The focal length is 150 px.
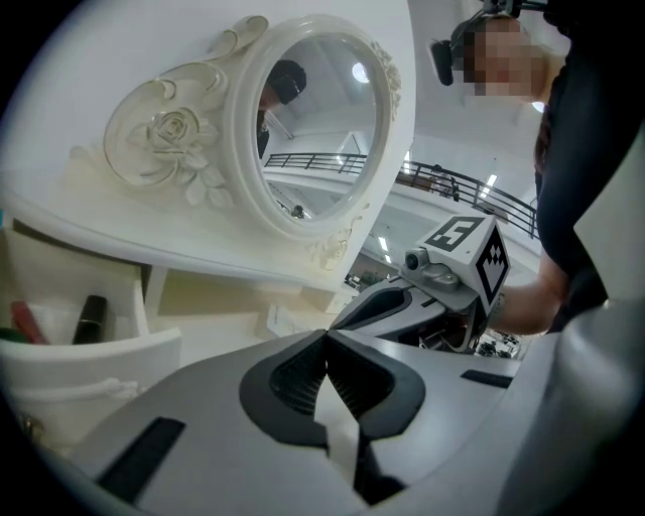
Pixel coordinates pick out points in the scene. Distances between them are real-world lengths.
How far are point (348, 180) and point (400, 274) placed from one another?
3.630m

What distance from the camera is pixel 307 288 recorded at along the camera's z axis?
0.455 m

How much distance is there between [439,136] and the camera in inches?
105.84

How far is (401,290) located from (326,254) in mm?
366

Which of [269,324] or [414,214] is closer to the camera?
[269,324]

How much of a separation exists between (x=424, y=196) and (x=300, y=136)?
4948mm

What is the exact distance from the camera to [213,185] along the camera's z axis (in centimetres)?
18.4

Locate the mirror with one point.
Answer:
[312,110]

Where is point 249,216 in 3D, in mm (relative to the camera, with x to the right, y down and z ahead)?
(-131, -72, 247)

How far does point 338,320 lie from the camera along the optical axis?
0.144 meters

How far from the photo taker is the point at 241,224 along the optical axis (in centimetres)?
24.6

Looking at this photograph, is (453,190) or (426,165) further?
(426,165)

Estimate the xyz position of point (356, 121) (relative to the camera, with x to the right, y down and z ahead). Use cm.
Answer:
(91.7, -387.0, 345.0)

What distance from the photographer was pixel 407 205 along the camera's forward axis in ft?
8.352

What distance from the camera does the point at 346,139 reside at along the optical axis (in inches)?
152.57

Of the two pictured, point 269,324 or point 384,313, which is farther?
point 269,324

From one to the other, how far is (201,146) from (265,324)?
282 mm

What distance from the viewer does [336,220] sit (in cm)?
46.8
